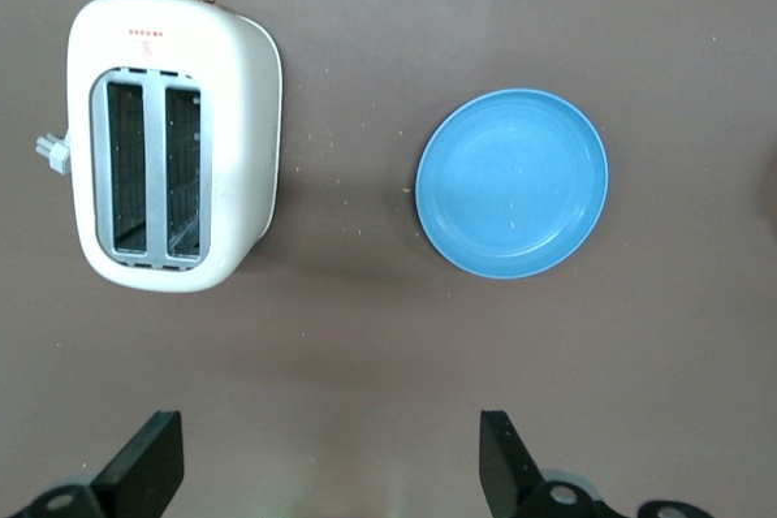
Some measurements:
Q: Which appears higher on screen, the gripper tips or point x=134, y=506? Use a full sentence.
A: The gripper tips are higher in the frame.
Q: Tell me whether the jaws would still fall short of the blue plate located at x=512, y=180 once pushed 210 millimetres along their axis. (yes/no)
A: Yes
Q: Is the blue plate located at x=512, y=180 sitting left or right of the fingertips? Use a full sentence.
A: With respect to the fingers, the blue plate located at x=512, y=180 is located on the right.
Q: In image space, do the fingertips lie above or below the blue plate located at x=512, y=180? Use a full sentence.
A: In the photo, the fingertips are below the blue plate located at x=512, y=180.
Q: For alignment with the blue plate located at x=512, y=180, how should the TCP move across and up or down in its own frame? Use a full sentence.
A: The in-plane displacement from the gripper axis to the blue plate located at x=512, y=180 amounts to 165 millimetres right and 83 millimetres up.
